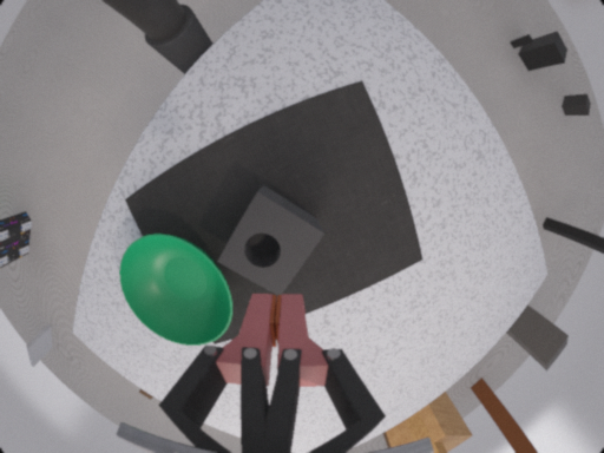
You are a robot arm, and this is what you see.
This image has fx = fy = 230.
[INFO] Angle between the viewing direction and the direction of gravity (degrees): 15 deg
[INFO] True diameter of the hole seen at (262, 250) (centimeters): 4 cm
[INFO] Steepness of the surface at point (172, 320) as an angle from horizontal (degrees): 53 deg
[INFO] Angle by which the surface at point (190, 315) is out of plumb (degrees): 47 deg
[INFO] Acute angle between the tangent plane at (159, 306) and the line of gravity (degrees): 42 deg
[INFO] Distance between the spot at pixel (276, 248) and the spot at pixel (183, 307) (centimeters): 21 cm
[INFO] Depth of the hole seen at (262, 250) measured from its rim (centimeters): 4 cm
